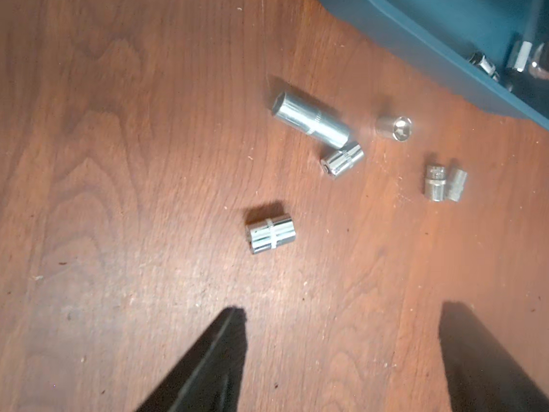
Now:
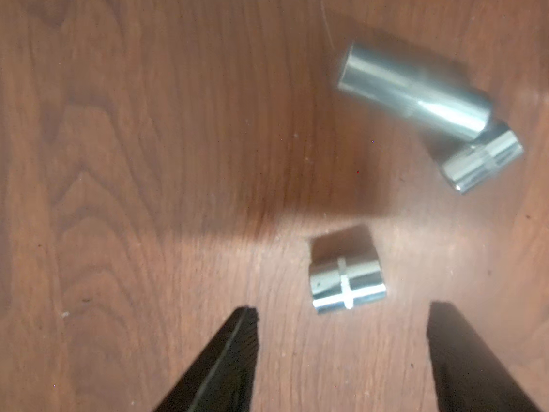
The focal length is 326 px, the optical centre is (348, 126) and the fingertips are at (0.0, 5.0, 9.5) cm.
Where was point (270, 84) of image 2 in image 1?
[232, 110]
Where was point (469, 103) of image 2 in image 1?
[340, 129]
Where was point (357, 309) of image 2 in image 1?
[276, 248]
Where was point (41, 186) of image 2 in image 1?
[49, 167]
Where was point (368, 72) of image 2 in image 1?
[293, 108]
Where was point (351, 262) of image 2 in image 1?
[275, 221]
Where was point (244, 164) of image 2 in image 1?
[209, 157]
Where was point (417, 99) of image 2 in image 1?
[315, 125]
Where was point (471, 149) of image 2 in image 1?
[340, 153]
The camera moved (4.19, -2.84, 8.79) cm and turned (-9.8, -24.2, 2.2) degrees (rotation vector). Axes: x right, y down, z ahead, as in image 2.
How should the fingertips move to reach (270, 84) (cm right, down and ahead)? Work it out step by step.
In image 1: (232, 110)
Lens distortion: small
Corrected for the turn = (232, 110) rotated by (9.8, 24.2, -2.2) degrees = (372, 57)
Disparity in x = 372 - 270 = 102 px
Pixels from centre = 372 - 348 = 24 px
Depth = (focal length * move right - pixels from centre * move ahead) / disparity = (326 * 4.19 - 24 * 8.79) / 102 = (1365.94 - 210.96) / 102 = 1154.98 / 102 = 11.3 cm
Right of the camera = (x - centre x) * depth / focal length = (270 - 348) * 11.3 / 326 = -2.7 cm
Down from the camera = (y - centre y) * depth / focal length = (84 - 126) * 11.3 / 326 = -1.5 cm
From the fingertips = (right, down, depth) - fingertips = (-2.7, -1.5, 11.3) - (0.0, 5.0, 9.5) = (-2.7, -6.5, 1.8) cm
If I closed now, would that point be between the fingertips? no
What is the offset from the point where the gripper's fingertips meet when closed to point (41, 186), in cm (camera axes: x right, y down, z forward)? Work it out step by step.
In image 1: (49, 167)
Lens distortion: small
Corrected for the turn = (49, 167) rotated by (9.8, 24.2, -2.2) degrees = (242, 114)
Disparity in x = 242 - 41 = 201 px
Pixels from centre = 242 - 348 = -106 px
Depth = (focal length * move right - pixels from centre * move ahead) / disparity = (326 * 4.19 - (-106) * 8.79) / 201 = (1365.94 - (-931.74)) / 201 = 2297.68 / 201 = 11.4 cm
Right of the camera ~ -10.8 cm
Down from the camera ~ 1.9 cm
From the fingertips = (right, down, depth) - fingertips = (-10.8, 1.9, 11.4) - (0.0, 5.0, 9.5) = (-10.8, -3.1, 1.9) cm
If I closed now, would that point be between the fingertips? no
